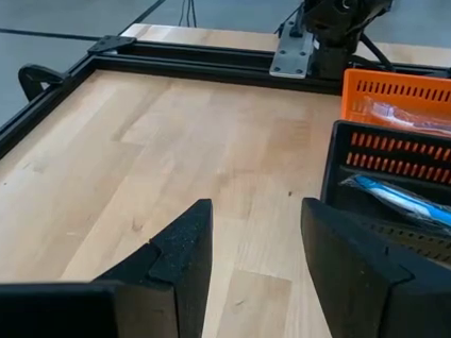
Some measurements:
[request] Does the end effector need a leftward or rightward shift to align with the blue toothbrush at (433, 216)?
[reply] right
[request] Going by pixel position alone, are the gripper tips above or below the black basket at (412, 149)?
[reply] below
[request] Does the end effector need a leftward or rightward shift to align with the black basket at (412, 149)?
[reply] right
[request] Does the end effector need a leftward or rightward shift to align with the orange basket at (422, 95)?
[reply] right
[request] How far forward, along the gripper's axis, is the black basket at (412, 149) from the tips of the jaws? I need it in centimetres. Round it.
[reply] about 21 centimetres
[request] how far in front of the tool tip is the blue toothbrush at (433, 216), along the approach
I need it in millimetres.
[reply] about 143 millimetres
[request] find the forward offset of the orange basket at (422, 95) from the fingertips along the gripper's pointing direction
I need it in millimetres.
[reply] about 299 millimetres
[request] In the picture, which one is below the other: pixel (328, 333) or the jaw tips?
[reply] pixel (328, 333)
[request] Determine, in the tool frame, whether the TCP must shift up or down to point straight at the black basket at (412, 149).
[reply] down
